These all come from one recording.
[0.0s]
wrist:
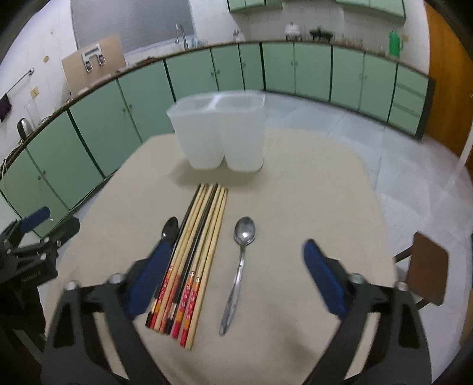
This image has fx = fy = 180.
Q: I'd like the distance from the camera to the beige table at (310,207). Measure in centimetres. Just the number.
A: 23.8
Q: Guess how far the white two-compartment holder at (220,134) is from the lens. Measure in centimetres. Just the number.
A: 25.8
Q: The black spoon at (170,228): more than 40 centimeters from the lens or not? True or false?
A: False.
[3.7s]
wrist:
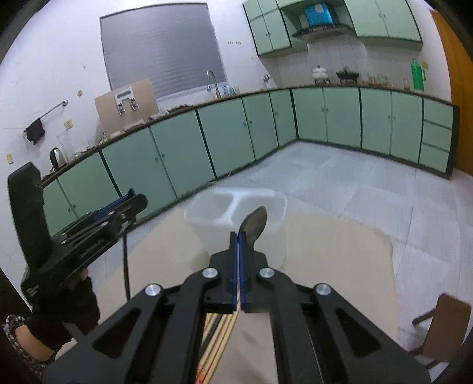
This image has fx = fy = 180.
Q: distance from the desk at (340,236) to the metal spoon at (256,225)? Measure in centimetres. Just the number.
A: 26.0
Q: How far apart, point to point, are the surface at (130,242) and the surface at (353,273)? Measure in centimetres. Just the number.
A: 148.8
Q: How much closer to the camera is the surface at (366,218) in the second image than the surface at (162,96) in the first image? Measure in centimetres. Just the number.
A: 35.2
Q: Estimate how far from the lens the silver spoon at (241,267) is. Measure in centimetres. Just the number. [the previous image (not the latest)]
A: 19.6
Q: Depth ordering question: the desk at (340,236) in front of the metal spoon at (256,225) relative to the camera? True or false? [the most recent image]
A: False.
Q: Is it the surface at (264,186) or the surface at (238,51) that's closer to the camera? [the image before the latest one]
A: surface at (264,186)
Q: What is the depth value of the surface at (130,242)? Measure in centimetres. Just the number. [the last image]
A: 125.1
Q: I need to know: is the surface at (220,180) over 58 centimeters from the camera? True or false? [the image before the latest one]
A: False.
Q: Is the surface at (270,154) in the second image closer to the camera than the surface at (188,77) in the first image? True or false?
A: False.
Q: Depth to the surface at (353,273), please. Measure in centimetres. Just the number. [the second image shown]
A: 23.3
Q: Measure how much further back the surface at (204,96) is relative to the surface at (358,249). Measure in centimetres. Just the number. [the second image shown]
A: 167.8
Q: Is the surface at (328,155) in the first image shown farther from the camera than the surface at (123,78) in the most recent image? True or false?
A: False.
